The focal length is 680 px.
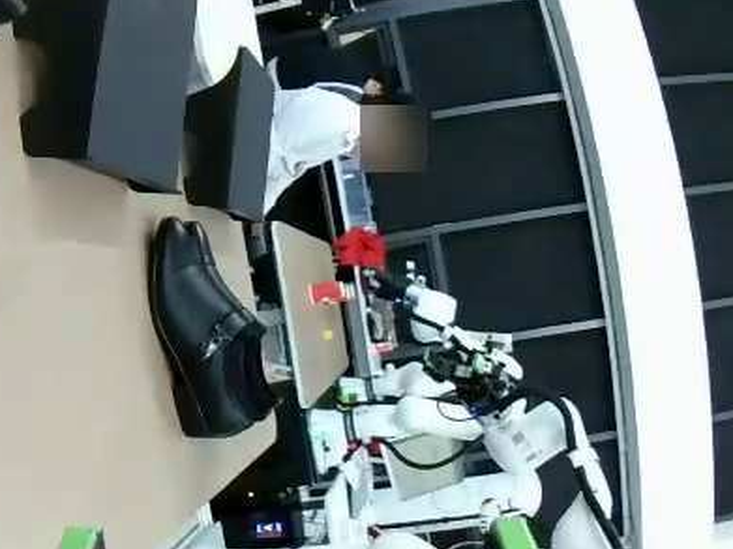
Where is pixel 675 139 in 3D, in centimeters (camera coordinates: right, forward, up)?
(226.7, 458.4, 102.4)

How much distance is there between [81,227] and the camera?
2.011 feet

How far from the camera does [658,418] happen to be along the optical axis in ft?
14.966

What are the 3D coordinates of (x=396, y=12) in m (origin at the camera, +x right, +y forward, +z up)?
(0.272, 5.236, 2.126)

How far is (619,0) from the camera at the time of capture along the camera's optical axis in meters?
4.643

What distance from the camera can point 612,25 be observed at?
4.655 m

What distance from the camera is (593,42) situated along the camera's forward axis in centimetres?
467.8

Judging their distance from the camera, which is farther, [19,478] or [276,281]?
[276,281]

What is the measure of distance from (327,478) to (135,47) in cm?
192.0

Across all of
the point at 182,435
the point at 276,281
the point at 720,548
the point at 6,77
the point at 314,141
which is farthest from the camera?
the point at 720,548

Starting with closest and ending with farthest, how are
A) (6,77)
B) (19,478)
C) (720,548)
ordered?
(19,478)
(6,77)
(720,548)

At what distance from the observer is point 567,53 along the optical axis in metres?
4.814

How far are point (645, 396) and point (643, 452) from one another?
41.4 cm

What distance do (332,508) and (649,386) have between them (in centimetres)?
319.2

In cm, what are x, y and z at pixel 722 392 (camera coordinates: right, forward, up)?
(265.6, 451.3, -79.9)

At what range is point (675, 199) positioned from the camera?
457.8 cm

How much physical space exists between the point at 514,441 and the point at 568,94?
4220 millimetres

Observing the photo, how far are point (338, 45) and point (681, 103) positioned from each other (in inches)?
107.01

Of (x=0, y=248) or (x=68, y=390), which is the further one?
(x=68, y=390)

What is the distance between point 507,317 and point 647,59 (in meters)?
2.259

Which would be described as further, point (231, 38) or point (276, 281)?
point (276, 281)

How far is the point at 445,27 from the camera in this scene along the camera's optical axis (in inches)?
204.71

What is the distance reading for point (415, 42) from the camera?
5252 mm
